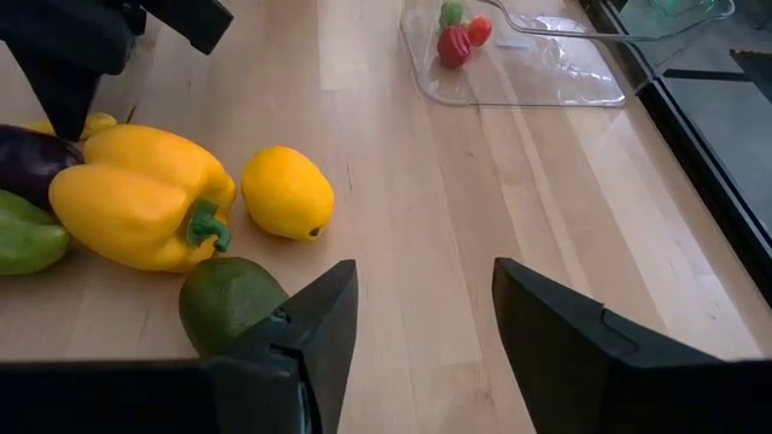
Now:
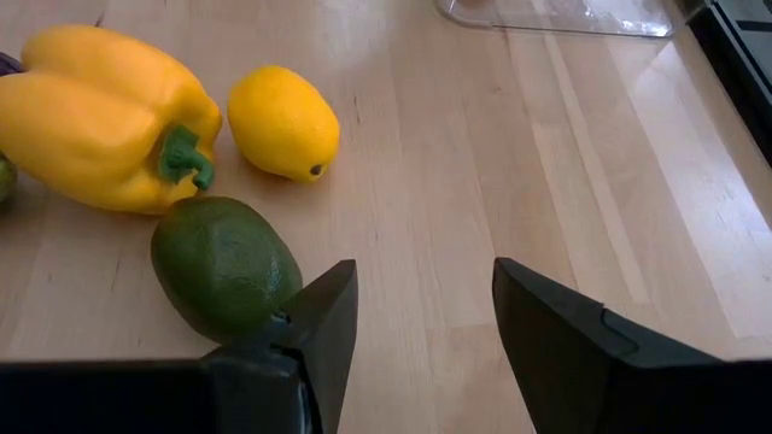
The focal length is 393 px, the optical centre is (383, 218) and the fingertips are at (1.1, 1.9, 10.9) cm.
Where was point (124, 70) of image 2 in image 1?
[164, 159]
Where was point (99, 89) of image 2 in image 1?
[144, 175]
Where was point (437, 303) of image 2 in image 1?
[419, 346]
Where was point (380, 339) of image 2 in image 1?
[370, 380]
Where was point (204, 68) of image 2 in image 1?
[223, 150]
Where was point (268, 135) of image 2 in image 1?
[274, 204]
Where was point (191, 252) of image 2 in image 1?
[213, 304]
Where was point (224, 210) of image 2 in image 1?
[240, 268]
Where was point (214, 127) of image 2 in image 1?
[230, 198]
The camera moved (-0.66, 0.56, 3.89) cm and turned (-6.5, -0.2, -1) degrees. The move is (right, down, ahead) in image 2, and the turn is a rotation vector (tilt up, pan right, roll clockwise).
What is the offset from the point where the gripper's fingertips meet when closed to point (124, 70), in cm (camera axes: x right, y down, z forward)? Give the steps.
Same point in image 1: (164, 159)
Lens distortion: small
With the camera's turn undone = (164, 159) rotated by (6.5, 0.2, 1) degrees = (162, 109)
Disparity in y = 109 - 70 = 39 px
Pixels from centre = 109 - 218 = -109 px
Depth = (focal length * move down - pixels from centre * move ahead) / disparity = (393 * 0.56 - (-109) * 3.89) / 39 = (220.08 - (-424.01)) / 39 = 644.09 / 39 = 16.5 cm
Right of the camera ≈ -11.0 cm
Down from the camera ≈ -6.3 cm
From the fingertips = (right, down, depth) - fingertips = (-11.0, -6.3, 16.5) - (1.1, 1.9, 10.9) = (-12.1, -8.2, 5.6) cm
Between the fingers? no
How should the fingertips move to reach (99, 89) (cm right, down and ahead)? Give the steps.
Same point in image 1: (144, 175)
Lens distortion: small
With the camera's turn undone = (144, 175) rotated by (6.5, 0.2, 1) degrees = (142, 125)
Disparity in x = 142 - 99 = 43 px
Pixels from centre = 142 - 383 = -241 px
Depth = (focal length * move right - pixels from centre * move ahead) / disparity = (393 * (-0.66) - (-241) * 3.89) / 43 = (-259.38 - (-937.49)) / 43 = 678.11 / 43 = 15.8 cm
Right of the camera ≈ -11.6 cm
Down from the camera ≈ -5.3 cm
From the fingertips = (right, down, depth) - fingertips = (-11.6, -5.3, 15.8) - (1.1, 1.9, 10.9) = (-12.7, -7.2, 4.9) cm
Between the fingers? no
